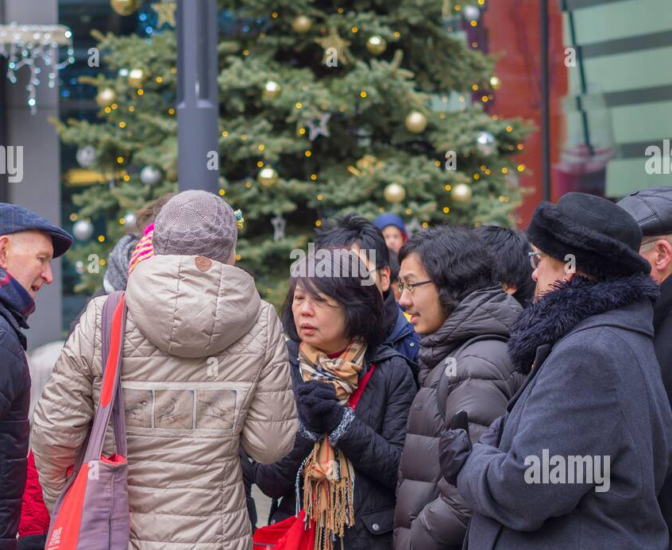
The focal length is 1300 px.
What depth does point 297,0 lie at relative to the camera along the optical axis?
9.90m

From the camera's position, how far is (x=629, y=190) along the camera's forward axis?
13.6 metres

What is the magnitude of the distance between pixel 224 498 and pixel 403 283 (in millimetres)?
1063

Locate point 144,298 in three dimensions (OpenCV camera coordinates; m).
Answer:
(-0.49, 0.06, 3.31)

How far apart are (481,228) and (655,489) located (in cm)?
151

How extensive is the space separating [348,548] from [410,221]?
19.2ft

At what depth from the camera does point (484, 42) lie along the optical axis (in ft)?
49.0

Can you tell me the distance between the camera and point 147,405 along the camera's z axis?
337 cm

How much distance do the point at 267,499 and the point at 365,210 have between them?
2.36 metres

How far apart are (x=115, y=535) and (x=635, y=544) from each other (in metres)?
1.30

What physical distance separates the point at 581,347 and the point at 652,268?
0.66 m

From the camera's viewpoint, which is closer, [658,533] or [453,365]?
[658,533]

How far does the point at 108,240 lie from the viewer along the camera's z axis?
10738 mm

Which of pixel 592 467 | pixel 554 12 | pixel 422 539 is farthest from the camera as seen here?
pixel 554 12

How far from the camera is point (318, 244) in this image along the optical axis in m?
4.50

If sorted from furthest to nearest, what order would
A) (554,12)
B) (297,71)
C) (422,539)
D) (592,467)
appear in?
(554,12), (297,71), (422,539), (592,467)

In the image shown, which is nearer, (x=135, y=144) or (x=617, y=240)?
(x=617, y=240)

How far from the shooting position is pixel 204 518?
3385mm

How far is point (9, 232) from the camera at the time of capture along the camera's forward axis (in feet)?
13.2

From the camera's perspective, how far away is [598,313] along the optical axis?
3.15 metres

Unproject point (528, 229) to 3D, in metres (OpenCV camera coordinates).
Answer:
(0.50, -0.12, 3.36)

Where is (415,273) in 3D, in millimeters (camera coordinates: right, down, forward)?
(251, -5, 4127)

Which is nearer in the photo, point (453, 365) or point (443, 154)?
point (453, 365)
